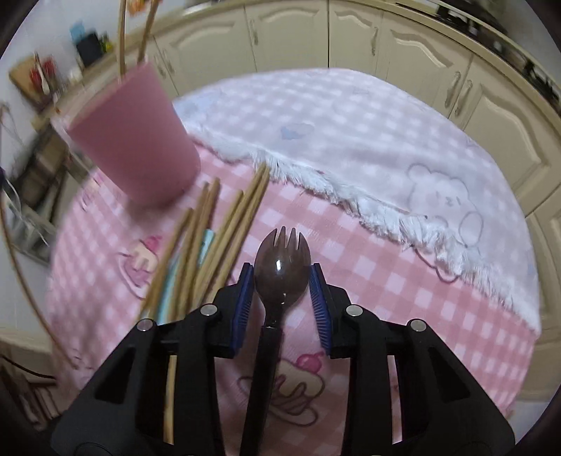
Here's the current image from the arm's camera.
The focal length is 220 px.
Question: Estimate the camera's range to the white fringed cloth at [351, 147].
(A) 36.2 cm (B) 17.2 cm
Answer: (B) 17.2 cm

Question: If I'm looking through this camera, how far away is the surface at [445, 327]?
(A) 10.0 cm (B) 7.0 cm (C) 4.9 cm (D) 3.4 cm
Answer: (A) 10.0 cm

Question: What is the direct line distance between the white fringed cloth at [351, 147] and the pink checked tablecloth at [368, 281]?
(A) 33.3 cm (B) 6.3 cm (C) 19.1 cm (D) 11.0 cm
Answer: (D) 11.0 cm

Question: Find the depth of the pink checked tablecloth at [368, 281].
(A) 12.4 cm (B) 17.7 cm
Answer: (A) 12.4 cm

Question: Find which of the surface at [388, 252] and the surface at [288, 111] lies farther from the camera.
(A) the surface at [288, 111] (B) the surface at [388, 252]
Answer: (A) the surface at [288, 111]

